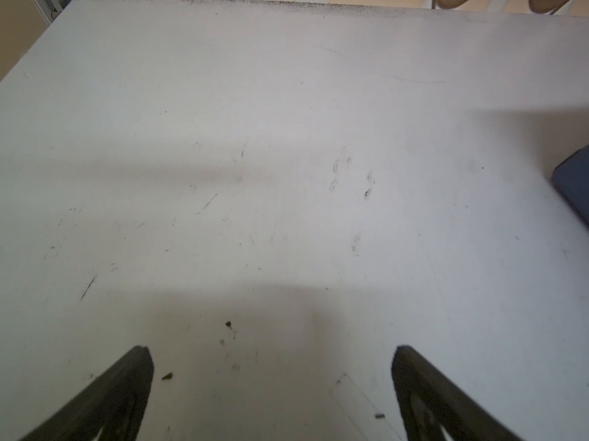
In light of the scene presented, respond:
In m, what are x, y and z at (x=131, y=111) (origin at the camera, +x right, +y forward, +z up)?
(-0.140, 0.199, 0.087)

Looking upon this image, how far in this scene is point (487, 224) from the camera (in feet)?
0.58

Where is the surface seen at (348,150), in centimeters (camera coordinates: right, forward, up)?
(4.2, 19.9, 5.2)

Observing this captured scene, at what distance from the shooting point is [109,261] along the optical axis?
138 millimetres

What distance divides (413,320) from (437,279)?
30 millimetres

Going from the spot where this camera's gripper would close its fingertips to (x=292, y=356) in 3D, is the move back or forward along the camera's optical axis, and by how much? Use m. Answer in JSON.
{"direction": "forward", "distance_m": 0.034}

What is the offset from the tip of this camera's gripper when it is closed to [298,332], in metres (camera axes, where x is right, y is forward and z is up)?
(0.011, 0.039, -0.005)

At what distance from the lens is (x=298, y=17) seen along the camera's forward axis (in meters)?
0.30

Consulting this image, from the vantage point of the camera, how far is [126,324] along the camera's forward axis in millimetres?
124

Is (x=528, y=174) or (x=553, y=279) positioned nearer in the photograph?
(x=553, y=279)

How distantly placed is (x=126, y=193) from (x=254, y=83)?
0.483 ft

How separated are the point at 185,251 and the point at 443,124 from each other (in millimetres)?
229

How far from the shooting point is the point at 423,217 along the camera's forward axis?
6.92 inches

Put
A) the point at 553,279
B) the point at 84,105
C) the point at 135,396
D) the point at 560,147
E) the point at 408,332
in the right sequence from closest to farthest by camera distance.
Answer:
1. the point at 135,396
2. the point at 408,332
3. the point at 553,279
4. the point at 84,105
5. the point at 560,147

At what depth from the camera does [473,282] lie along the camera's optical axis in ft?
0.52

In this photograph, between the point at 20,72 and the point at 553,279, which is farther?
the point at 20,72

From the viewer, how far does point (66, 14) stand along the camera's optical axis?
10.38 inches

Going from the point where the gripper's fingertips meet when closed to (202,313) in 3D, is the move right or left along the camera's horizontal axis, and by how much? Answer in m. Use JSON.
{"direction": "left", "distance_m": 0.042}

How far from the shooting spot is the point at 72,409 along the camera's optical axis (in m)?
0.06

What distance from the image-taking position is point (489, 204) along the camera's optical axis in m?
0.19

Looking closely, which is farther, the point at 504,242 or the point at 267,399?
the point at 504,242

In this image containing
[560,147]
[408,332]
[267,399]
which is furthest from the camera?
[560,147]

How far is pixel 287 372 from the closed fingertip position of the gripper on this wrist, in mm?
37

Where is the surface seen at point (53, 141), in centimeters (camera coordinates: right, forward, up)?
(-18.9, 17.6, 5.8)

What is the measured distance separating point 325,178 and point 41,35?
33.8cm

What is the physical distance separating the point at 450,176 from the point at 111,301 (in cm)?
23.9

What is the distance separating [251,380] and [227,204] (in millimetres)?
98
